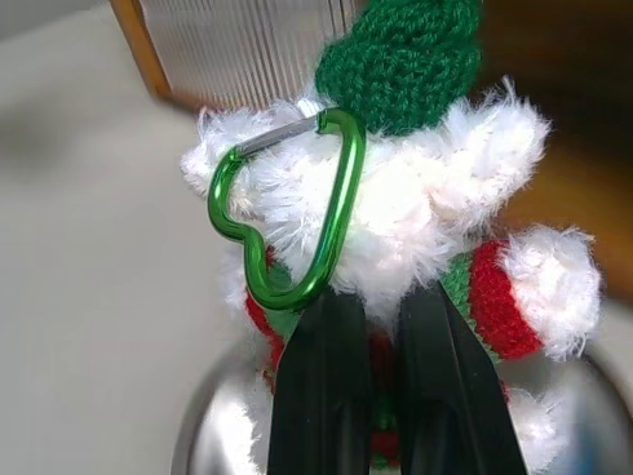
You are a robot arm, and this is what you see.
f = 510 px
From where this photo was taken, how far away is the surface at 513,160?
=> 3.7 in
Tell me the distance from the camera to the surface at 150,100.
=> 18.3 in
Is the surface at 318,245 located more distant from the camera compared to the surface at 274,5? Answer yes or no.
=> no
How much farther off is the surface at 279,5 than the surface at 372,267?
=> 7.4 in
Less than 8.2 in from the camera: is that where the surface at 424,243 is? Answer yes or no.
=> yes
